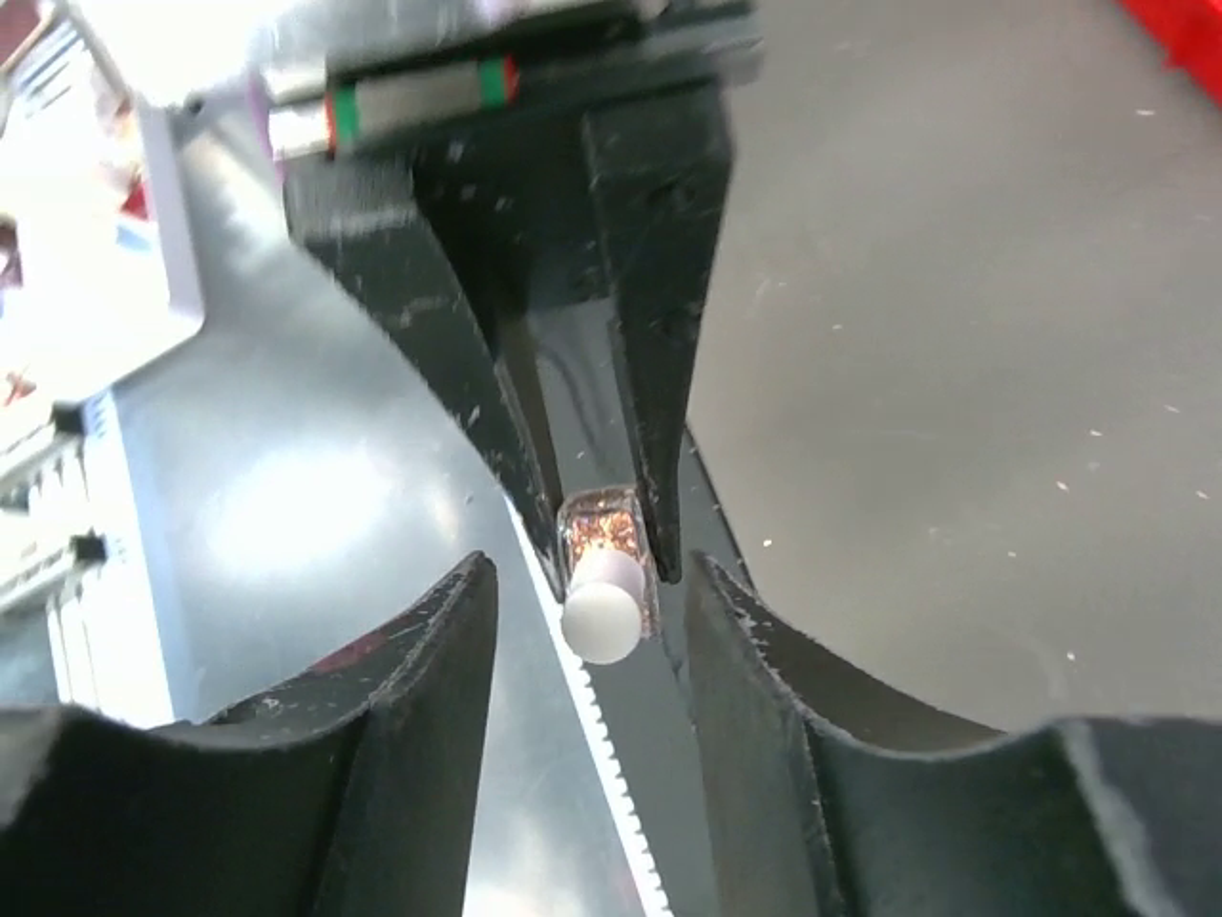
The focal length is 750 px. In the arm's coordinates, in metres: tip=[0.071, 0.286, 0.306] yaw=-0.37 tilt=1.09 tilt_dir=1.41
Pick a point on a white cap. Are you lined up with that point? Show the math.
White cap: at (604, 621)
Spot straight below the gripper: (605, 567)
Gap right in the image ~ 0.004 m
Gap up in the image ~ -0.011 m
Image right, in the arm's axes = (cos(yaw), sin(yaw)) = (cos(-0.37), sin(-0.37)) = (0.932, -0.362)
Image up, in the arm's axes = (-sin(yaw), cos(yaw)) = (0.362, 0.932)
Move = gap right * image right + gap up * image up = 0.004 * (0.932, -0.362) + (-0.011) * (0.362, 0.932) = (0.000, -0.012) m
New position = tip + move = (0.071, 0.286) + (0.000, -0.012) = (0.071, 0.274) m
Length of the move = sqrt(0.000**2 + (-0.012)**2) = 0.012 m
Lined up (within 0.02 m)? 0.012 < 0.02, so yes
